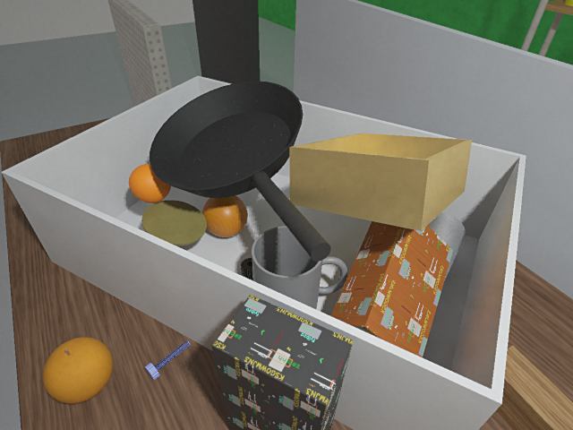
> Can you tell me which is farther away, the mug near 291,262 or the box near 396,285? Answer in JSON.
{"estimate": "mug"}
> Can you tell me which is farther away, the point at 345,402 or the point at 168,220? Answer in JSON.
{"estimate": "point at 168,220"}
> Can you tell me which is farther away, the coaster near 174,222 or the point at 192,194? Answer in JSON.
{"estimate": "point at 192,194"}
